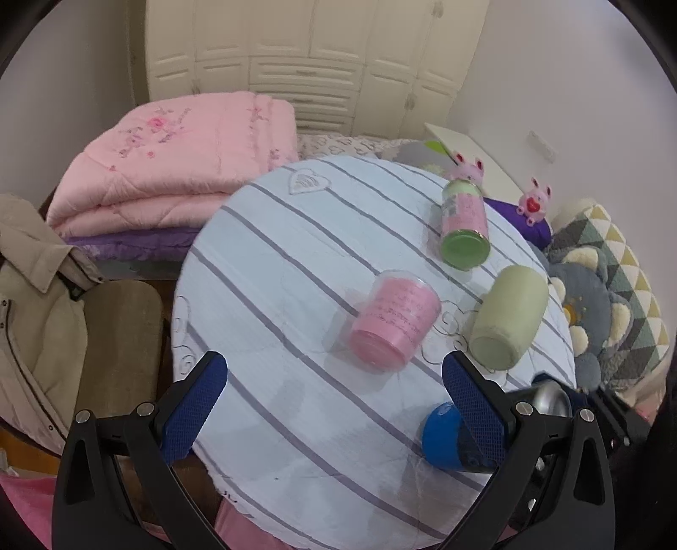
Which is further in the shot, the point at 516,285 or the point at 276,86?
the point at 276,86

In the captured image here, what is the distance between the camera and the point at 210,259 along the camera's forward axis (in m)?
0.259

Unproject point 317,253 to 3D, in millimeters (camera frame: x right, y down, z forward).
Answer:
(-16, -28, 286)

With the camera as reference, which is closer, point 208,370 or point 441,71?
point 208,370

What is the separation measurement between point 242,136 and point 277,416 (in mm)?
905

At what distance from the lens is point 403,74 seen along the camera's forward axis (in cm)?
138.1

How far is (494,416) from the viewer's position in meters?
0.062

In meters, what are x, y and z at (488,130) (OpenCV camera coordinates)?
(1.022, -0.972, 1.289)

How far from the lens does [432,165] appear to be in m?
1.079

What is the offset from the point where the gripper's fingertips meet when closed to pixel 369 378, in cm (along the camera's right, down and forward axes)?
(3.2, 5.1, 8.2)

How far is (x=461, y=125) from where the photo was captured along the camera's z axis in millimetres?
1546

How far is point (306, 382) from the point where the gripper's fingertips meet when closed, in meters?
0.091

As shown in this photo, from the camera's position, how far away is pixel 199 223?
694 mm

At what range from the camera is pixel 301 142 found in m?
1.306

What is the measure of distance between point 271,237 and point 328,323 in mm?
122

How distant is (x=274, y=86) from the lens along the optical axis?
1403 millimetres

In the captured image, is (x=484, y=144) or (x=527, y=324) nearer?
(x=527, y=324)

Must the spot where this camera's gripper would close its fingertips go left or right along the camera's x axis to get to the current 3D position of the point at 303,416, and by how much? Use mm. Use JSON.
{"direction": "left", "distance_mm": 23}

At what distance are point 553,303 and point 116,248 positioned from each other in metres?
1.207

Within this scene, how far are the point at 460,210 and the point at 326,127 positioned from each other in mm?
1780

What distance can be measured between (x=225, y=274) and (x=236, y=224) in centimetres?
7.5

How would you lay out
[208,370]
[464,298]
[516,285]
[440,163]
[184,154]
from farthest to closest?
[440,163] → [184,154] → [464,298] → [516,285] → [208,370]

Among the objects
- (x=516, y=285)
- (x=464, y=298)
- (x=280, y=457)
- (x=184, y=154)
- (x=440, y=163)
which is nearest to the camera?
(x=280, y=457)

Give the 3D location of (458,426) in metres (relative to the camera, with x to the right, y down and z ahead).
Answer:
(0.087, 0.102, 0.144)

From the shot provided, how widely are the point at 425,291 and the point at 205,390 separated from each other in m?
0.181

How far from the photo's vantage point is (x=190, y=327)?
0.695ft

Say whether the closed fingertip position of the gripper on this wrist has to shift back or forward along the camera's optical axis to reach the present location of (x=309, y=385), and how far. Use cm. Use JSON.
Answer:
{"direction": "forward", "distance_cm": 7.0}
